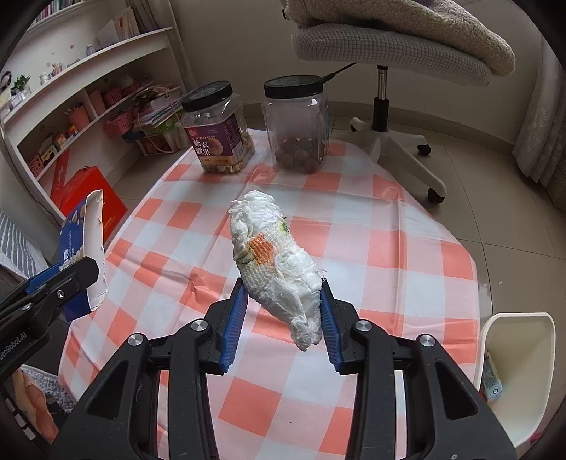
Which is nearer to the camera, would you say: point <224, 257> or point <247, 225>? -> point <247, 225>
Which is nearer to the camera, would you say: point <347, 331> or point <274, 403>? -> point <347, 331>
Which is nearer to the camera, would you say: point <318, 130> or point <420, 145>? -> point <318, 130>
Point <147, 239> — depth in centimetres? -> 34.0
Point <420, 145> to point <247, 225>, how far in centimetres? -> 95.7
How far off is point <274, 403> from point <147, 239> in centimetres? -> 33.2
